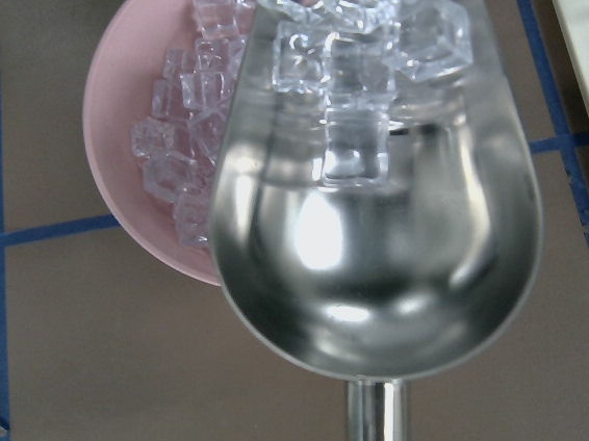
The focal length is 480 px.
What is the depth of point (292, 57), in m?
0.156
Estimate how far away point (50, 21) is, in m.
0.365
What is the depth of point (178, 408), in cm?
30.5
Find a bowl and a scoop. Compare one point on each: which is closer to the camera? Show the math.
Bowl: pixel (149, 26), depth: about 27.4 cm
Scoop: pixel (380, 284), depth: about 14.5 cm
Compare the depths: 14.5 < 27.4
Answer: scoop
